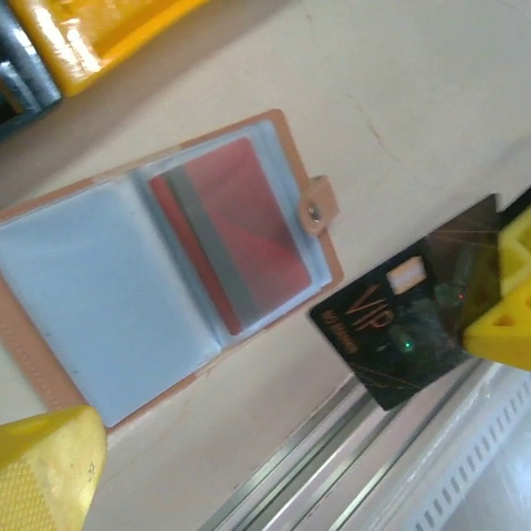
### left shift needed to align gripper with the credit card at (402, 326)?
No

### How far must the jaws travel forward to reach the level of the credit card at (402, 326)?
In the pointing direction, the distance still to close between the jaws and the credit card at (402, 326) is 37 millimeters.

